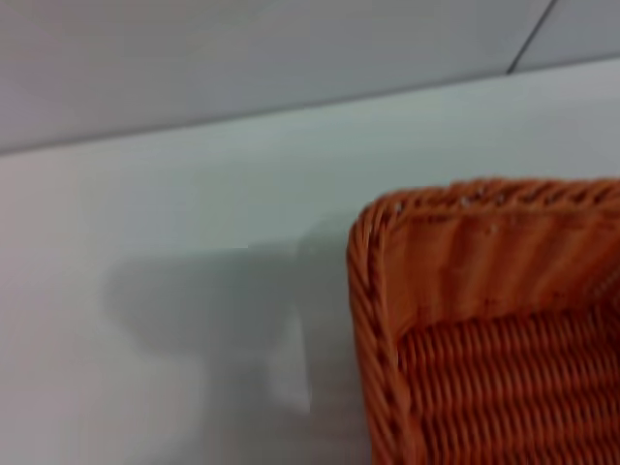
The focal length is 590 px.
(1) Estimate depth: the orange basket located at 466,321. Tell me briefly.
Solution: Approximately 355 millimeters.
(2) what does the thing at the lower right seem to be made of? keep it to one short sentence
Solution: it seems to be made of woven wicker or a wicker-like material.
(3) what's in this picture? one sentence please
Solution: part of an empty-looking orange-brown woven basket sits on a pale surface, with a soft grey shadow beside it and a plain light wall behind.
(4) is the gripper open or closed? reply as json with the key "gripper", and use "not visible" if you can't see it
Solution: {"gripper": "not visible"}
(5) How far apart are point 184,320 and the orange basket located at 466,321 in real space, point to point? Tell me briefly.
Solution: Roughly 166 millimeters in a straight line.
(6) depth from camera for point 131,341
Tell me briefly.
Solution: Close to 329 millimeters.
